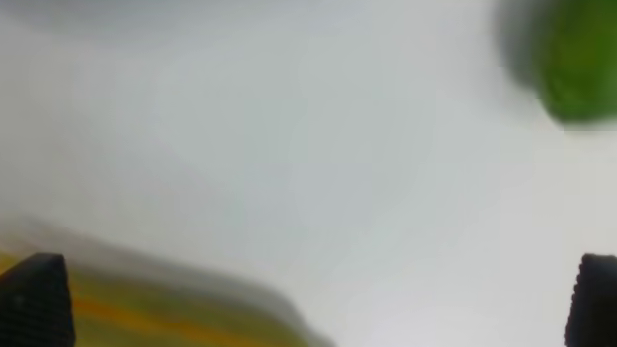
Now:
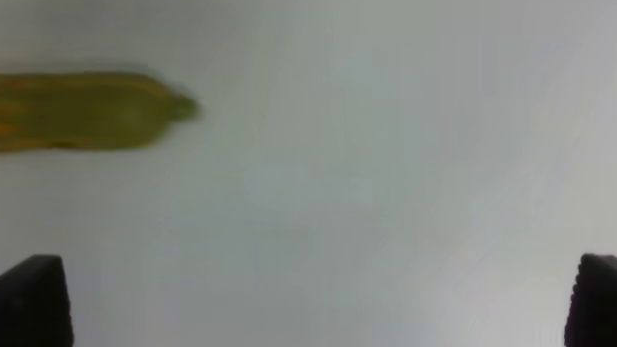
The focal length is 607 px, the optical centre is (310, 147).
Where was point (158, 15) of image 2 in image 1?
[339, 251]
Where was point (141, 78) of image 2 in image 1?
[288, 331]
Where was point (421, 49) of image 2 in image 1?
out of view
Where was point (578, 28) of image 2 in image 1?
out of view
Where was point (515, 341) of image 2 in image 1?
out of view
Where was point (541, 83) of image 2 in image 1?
out of view
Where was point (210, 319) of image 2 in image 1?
out of view
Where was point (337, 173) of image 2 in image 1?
out of view
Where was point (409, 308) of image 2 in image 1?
out of view
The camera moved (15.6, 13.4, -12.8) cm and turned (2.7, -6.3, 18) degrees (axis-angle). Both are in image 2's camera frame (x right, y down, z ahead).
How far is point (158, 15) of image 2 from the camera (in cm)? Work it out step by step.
Same point in image 1: (339, 251)
Lens distortion: small
Corrected for the turn = (339, 251) rotated by (-2.7, 6.3, -18) degrees = (442, 257)
Disparity in x = 442 − 158 = 284 px
Pixels from centre = 442 − 310 = 132 px
Depth = (focal length × move right − pixels from centre × move ahead) / disparity = (607 × 15.6 − 132 × (-12.8)) / 284 = (9469.2 − (-1689.6)) / 284 = 11158.8 / 284 = 39.3 cm
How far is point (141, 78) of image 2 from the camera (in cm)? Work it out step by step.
Same point in image 1: (288, 331)
Lens distortion: small
Corrected for the turn = (288, 331) rotated by (-2.7, 6.3, -18) degrees = (418, 351)
Disparity in x = 418 − 141 = 277 px
Pixels from centre = 418 − 310 = 108 px
Depth = (focal length × move right − pixels from centre × move ahead) / disparity = (607 × 15.6 − 108 × (-12.8)) / 277 = (9469.2 − (-1382.4)) / 277 = 10851.6 / 277 = 39.2 cm
